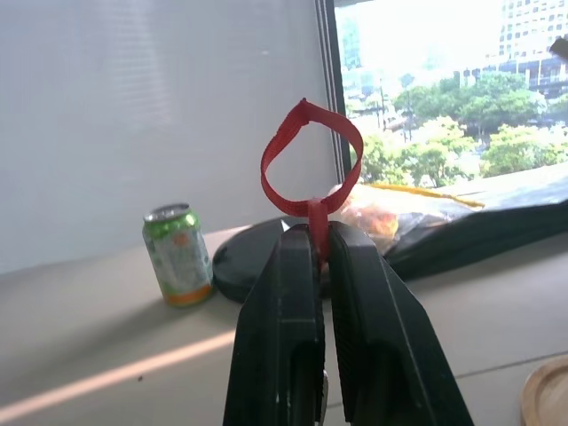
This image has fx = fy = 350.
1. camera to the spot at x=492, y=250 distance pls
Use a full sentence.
The spot at x=492, y=250 has a depth from the camera of 0.385 m.
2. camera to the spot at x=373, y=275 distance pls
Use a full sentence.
The spot at x=373, y=275 has a depth from the camera of 0.069 m.
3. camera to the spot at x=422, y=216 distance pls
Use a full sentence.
The spot at x=422, y=216 has a depth from the camera of 0.390 m.
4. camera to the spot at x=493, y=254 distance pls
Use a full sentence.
The spot at x=493, y=254 has a depth from the camera of 0.387 m.
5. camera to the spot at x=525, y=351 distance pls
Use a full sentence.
The spot at x=525, y=351 has a depth from the camera of 0.256 m.
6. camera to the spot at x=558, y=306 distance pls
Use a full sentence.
The spot at x=558, y=306 has a depth from the camera of 0.297 m.
